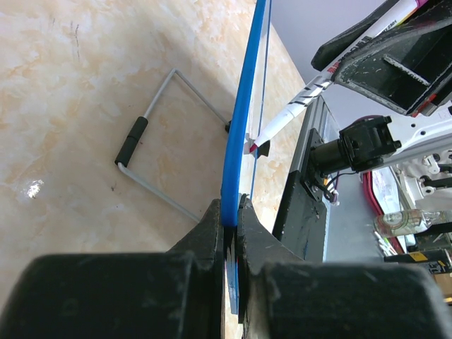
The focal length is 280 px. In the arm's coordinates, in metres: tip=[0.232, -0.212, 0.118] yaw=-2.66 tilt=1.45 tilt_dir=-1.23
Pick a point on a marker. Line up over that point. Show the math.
Marker: pixel (304, 95)
Where the gripper would land: (127, 242)
Gap right in the picture ~ 0.019 m
Gap up in the picture ~ 0.067 m
Picture right, in the arm's axes = (cos(yaw), sin(yaw)) = (cos(-2.66), sin(-2.66)) = (-0.886, -0.463)
Picture up, in the arm's axes = (-sin(yaw), cos(yaw)) = (0.463, -0.886)
Move = gap right * picture right + gap up * picture up = 0.019 * (-0.886, -0.463) + 0.067 * (0.463, -0.886) = (0.014, -0.068) m
Target = tip + move = (0.232, -0.212) + (0.014, -0.068) = (0.246, -0.280) m
Distance to move = sqrt(0.014**2 + (-0.068)**2) = 0.069 m
Lined up before moving (within 0.02 m)? 0.069 >= 0.02, so no
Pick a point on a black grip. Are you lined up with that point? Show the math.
Black grip: pixel (138, 127)
Where the gripper would land: (127, 242)
Gap right in the picture ~ -0.013 m (measured in the arm's xy plane; from this camera angle, the point appears right of the landing spot)
Gap up in the picture ~ 0.103 m
Picture right, in the arm's axes = (cos(yaw), sin(yaw)) = (cos(-2.66), sin(-2.66)) = (-0.886, -0.463)
Picture up, in the arm's axes = (-sin(yaw), cos(yaw)) = (0.463, -0.886)
Move = gap right * picture right + gap up * picture up = -0.013 * (-0.886, -0.463) + 0.103 * (0.463, -0.886) = (0.059, -0.085) m
Target = tip + move = (0.232, -0.212) + (0.059, -0.085) = (0.291, -0.297) m
Distance to move = sqrt(0.059**2 + (-0.085)**2) = 0.103 m
Lined up (within 0.02 m)? 0.103 >= 0.02, so no
